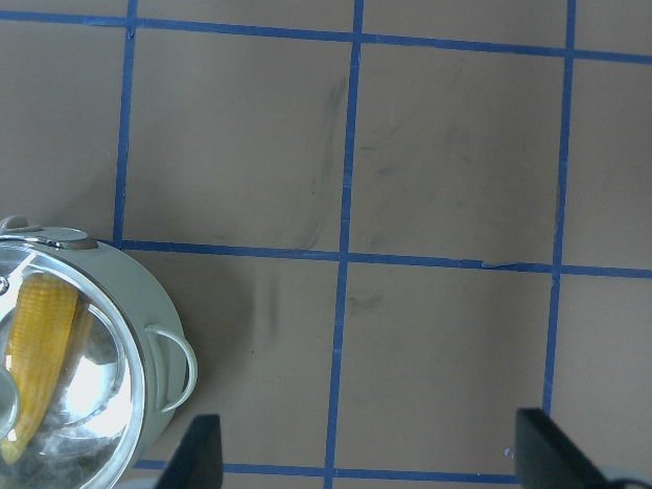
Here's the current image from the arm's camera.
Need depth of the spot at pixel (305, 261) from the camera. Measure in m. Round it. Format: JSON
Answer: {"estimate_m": 0.53}
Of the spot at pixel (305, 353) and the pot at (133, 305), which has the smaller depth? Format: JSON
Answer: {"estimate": "pot at (133, 305)"}
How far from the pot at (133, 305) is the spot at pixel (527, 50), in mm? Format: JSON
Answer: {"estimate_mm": 480}
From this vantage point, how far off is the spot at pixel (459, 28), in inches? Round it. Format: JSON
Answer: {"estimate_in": 21}
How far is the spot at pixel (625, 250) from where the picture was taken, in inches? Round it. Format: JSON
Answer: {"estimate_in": 21}
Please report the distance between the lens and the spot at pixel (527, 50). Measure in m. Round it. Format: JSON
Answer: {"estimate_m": 0.52}
